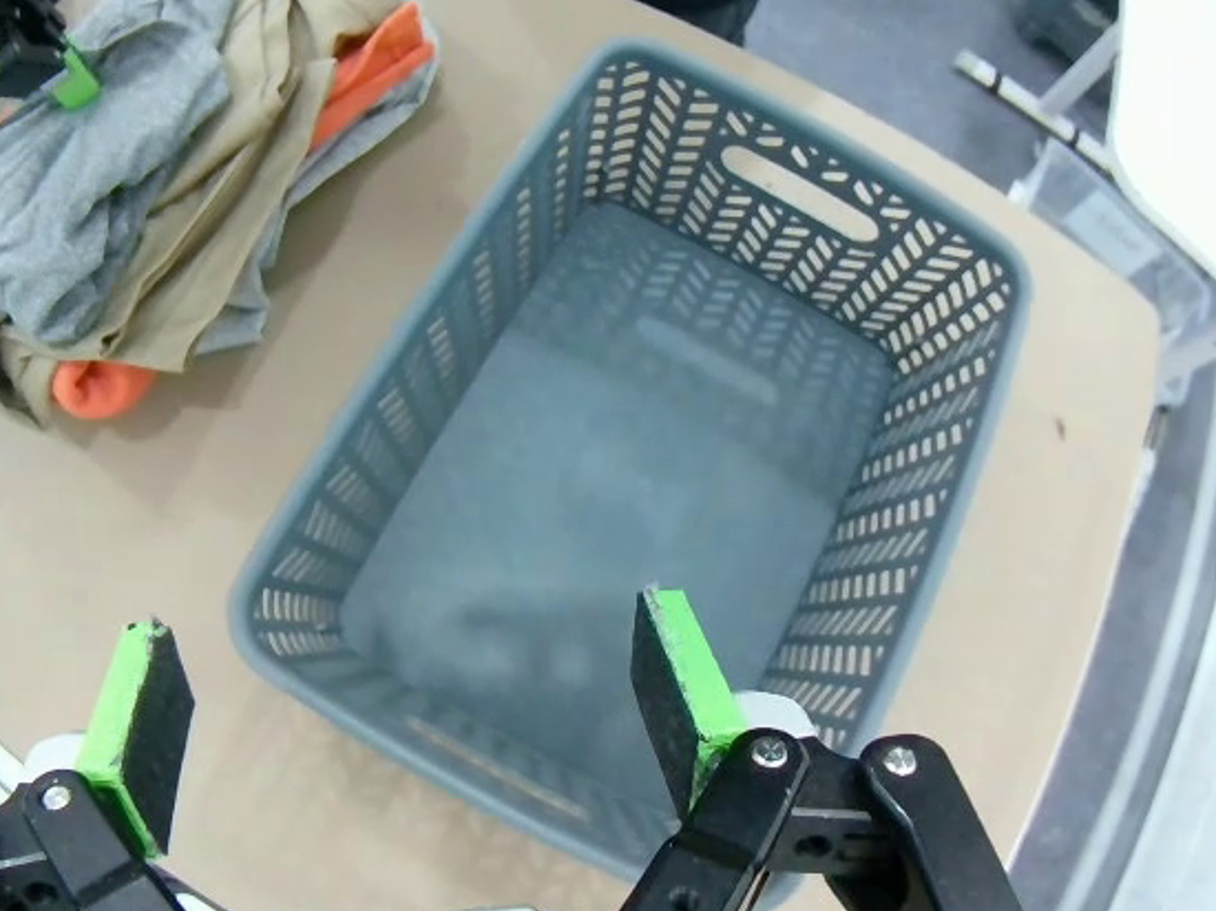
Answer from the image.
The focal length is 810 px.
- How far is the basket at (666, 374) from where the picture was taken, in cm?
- 42.0 centimetres
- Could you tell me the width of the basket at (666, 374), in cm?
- 22.2 centimetres
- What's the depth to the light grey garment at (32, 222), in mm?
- 305 millimetres
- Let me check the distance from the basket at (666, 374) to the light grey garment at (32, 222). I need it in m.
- 0.327 metres
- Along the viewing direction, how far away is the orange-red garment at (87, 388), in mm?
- 327 millimetres
